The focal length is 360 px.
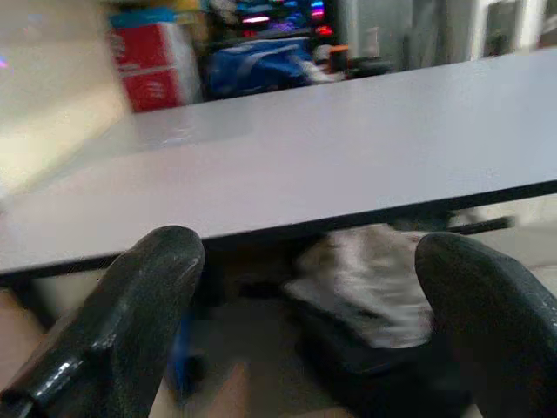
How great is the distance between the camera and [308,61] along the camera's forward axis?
1.03m

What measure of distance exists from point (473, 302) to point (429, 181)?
0.968 ft

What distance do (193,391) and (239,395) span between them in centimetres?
12.8

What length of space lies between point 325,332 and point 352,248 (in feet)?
0.71

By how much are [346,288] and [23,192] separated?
0.68m

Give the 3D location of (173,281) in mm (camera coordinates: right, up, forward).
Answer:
(-25, -17, 82)

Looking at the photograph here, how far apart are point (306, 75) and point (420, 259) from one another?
38.98 inches

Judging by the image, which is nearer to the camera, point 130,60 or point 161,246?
point 161,246

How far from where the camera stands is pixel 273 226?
0.31 metres

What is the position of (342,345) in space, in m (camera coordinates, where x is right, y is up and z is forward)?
(0.138, -0.317, 0.827)

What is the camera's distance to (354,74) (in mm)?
1014

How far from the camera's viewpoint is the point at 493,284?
0.07 metres

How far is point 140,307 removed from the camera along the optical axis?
6.7 centimetres

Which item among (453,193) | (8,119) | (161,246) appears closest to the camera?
(161,246)

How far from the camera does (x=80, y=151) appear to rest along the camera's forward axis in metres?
0.66

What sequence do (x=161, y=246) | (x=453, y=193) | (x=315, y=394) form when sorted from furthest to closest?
(x=315, y=394)
(x=453, y=193)
(x=161, y=246)

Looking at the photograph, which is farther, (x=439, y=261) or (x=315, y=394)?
(x=315, y=394)

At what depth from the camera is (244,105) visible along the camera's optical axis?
82.0 centimetres

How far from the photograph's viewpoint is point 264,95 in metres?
0.92

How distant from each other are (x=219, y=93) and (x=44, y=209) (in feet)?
2.36

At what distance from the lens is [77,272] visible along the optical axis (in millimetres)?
318

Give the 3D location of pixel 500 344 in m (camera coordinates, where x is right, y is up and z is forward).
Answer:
(0.042, -0.026, 0.068)

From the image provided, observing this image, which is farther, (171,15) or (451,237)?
(171,15)
